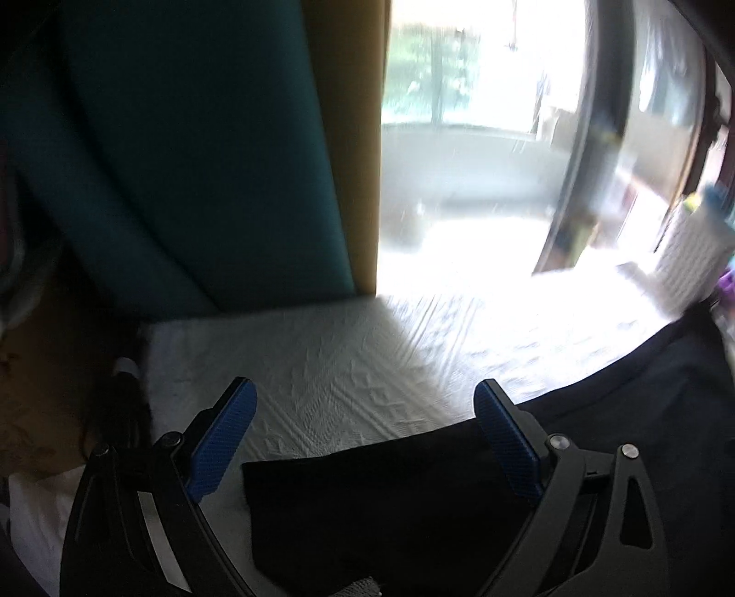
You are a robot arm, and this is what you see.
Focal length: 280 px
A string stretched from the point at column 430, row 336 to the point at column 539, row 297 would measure 4.5 in.
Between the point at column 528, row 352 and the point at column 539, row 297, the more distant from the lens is the point at column 539, row 297.
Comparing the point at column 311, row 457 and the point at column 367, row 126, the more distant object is the point at column 311, row 457.
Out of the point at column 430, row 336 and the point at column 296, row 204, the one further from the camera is the point at column 430, row 336.
